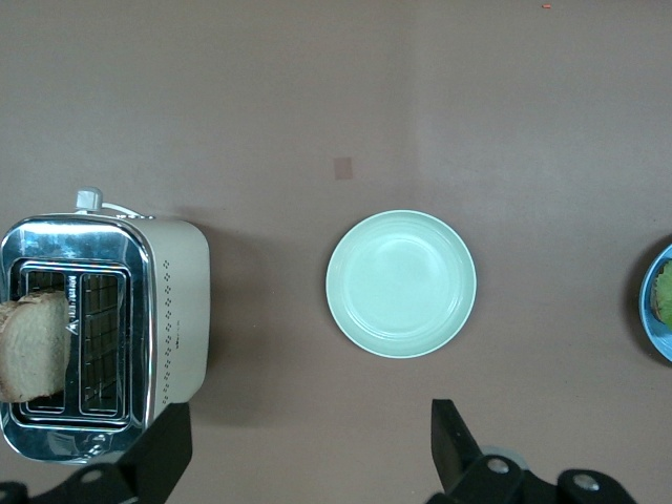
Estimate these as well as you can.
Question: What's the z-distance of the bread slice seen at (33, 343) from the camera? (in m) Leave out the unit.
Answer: 0.373

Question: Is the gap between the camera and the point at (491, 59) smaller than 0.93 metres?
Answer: Yes

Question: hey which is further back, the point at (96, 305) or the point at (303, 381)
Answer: point at (303, 381)

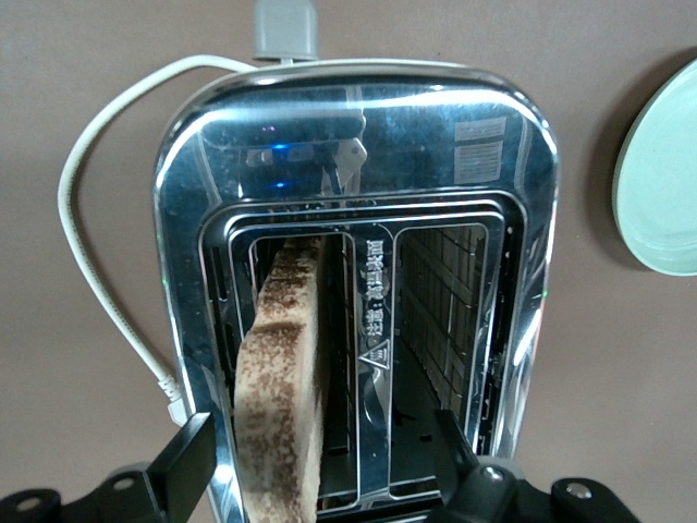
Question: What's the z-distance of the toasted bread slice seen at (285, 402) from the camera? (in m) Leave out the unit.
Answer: 0.128

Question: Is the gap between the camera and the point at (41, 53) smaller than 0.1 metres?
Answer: No

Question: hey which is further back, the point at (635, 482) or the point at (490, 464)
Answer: point at (635, 482)

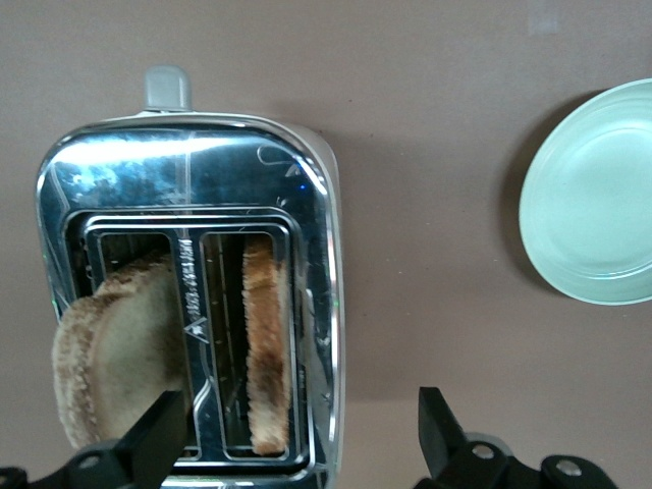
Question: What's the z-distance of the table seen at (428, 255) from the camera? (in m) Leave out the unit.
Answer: 0.385

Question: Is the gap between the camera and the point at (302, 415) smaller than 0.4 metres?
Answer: Yes

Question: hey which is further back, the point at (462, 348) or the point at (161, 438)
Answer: point at (462, 348)

